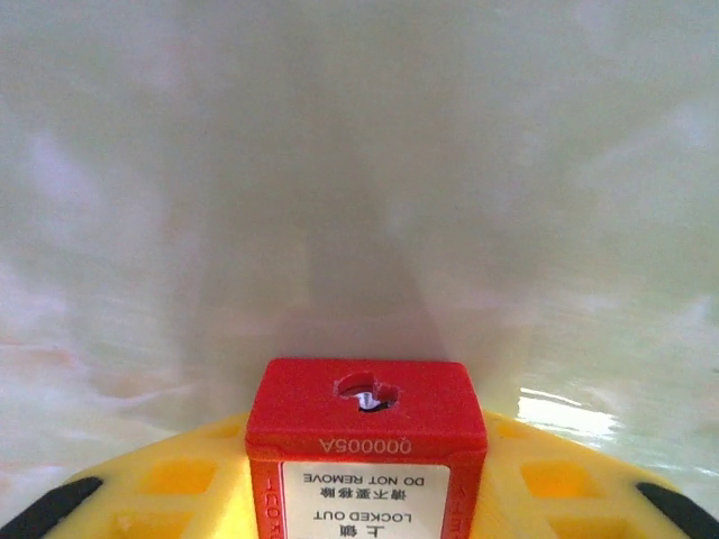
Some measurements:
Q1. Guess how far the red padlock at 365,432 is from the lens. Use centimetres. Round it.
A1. about 7 centimetres

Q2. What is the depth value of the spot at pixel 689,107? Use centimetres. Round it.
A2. about 7 centimetres

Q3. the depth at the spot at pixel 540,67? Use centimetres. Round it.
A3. about 7 centimetres

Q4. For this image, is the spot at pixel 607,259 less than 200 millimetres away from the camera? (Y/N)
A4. Y

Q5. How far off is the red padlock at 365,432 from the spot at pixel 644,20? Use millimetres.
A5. about 74 millimetres

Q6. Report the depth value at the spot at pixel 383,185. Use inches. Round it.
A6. about 3 inches

